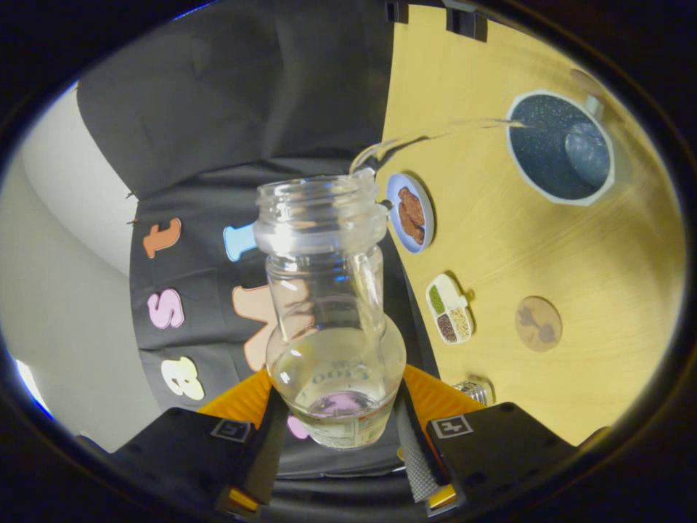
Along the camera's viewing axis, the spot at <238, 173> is 90.7 cm out.
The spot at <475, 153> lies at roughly 27.3 cm from the camera.
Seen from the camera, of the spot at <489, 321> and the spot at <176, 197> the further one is the spot at <176, 197>.
